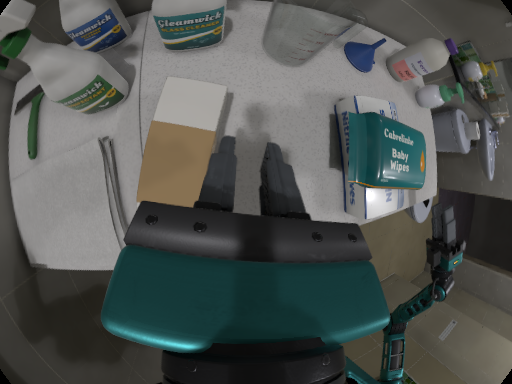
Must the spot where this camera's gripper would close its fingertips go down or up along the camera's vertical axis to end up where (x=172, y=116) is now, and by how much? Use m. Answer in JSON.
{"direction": "up", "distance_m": 0.056}

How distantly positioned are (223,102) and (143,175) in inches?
4.99

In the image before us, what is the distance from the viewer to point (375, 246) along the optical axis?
149.7 cm

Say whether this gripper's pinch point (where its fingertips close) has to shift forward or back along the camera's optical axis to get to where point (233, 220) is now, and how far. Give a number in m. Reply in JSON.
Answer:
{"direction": "back", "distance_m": 0.084}

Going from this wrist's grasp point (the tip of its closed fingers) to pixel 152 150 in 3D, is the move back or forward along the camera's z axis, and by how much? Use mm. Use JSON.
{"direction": "forward", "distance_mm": 39}

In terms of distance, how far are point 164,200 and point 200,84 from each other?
0.143 meters

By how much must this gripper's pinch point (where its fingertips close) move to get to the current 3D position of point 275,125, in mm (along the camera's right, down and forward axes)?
(38, -79, 145)

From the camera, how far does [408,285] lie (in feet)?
4.459

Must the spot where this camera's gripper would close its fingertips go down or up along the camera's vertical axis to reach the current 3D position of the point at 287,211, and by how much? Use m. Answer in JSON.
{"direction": "down", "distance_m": 0.040}

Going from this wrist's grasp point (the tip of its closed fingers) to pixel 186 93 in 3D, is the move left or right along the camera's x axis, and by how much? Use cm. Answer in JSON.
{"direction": "left", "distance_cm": 7.6}

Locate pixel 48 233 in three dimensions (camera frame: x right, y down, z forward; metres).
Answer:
(-0.424, 0.085, 0.205)

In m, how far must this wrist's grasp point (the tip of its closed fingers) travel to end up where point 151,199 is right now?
0.131

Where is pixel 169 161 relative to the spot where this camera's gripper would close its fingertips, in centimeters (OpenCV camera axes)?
(-9.2, -0.4, 4.5)

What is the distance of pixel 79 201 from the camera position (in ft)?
0.726

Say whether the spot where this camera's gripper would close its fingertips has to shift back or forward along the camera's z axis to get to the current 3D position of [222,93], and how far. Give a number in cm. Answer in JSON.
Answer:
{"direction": "forward", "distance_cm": 4.8}

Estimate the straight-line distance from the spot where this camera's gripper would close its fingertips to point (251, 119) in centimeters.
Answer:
16.1

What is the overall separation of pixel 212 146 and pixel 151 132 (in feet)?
0.249

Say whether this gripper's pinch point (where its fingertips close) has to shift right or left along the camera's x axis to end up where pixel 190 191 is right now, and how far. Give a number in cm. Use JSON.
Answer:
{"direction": "left", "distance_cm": 6.8}

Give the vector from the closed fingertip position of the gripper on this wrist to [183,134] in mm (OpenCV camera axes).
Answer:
(-76, -34, 45)

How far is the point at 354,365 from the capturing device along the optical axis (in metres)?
0.339
